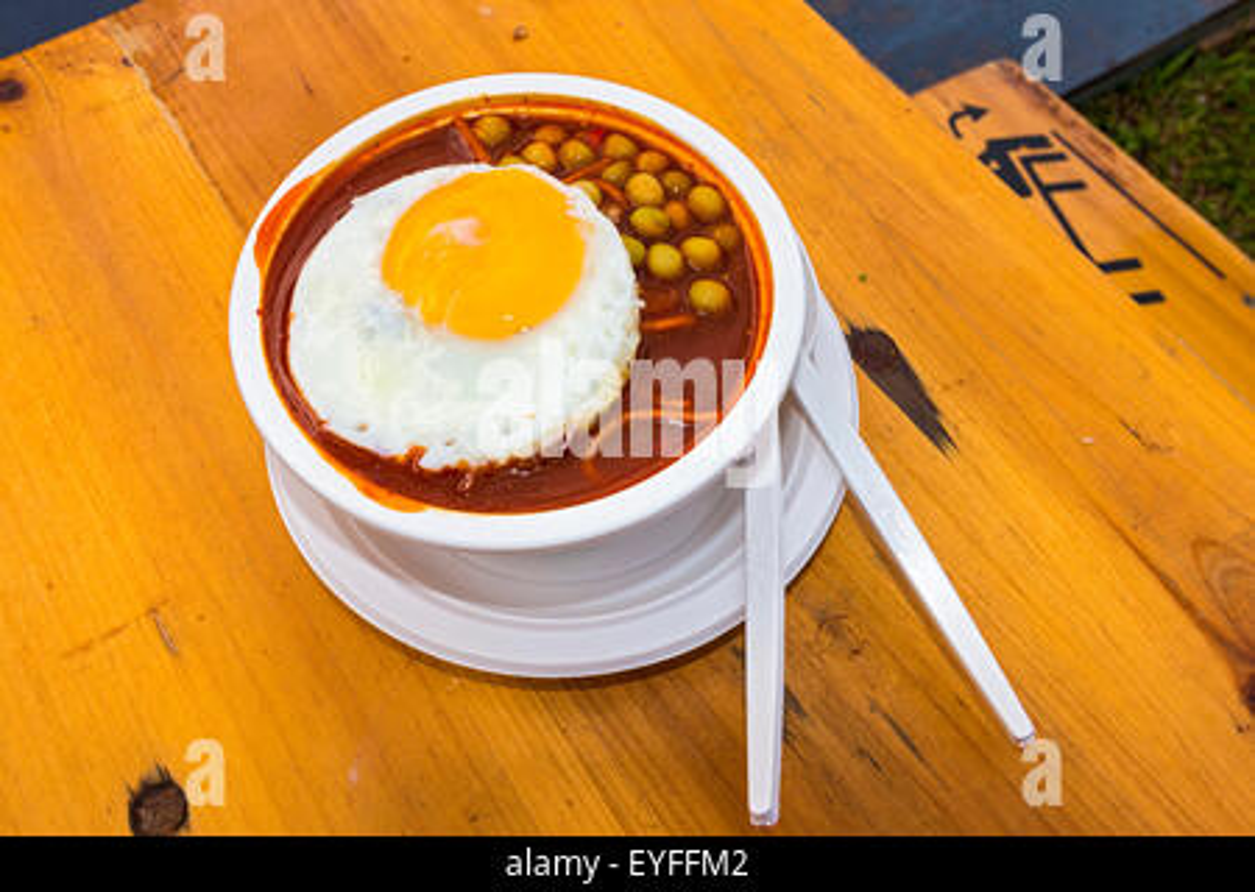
(1) Give me the width of the spoon handle at (765, 628), please. Measure in cm. Tell me briefly.
Solution: About 1.0 cm, judging by the image.
(2) Estimate the actual length of the spoon handle at (765, 628). Measure in cm. Answer in a sentence.
Solution: I'd guess 10.8 cm.
(3) How wide should I open the fingers to get around the egg yolk (cm)? Tell me briefly.
Solution: 5.7 cm wide.
